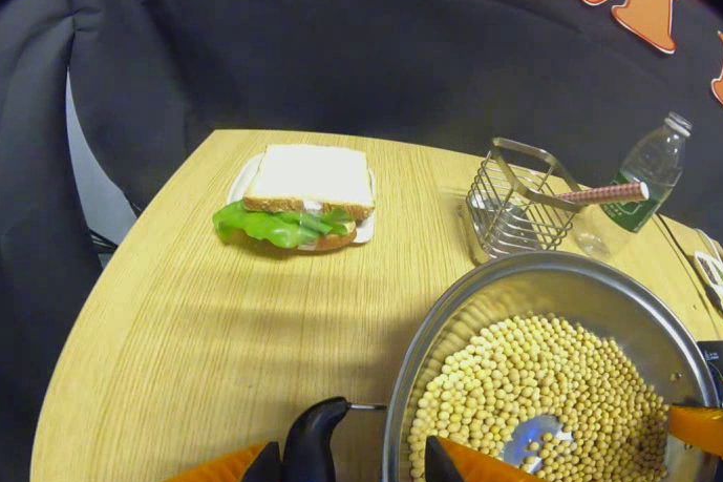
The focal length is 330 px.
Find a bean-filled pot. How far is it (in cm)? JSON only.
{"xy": [556, 284], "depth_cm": 21.0}
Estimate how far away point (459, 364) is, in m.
0.208
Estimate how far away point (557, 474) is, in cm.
17.0
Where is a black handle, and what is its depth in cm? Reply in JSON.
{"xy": [310, 467], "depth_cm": 12.2}
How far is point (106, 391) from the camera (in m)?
0.177
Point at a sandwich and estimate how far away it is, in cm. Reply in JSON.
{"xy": [304, 205], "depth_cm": 25.3}
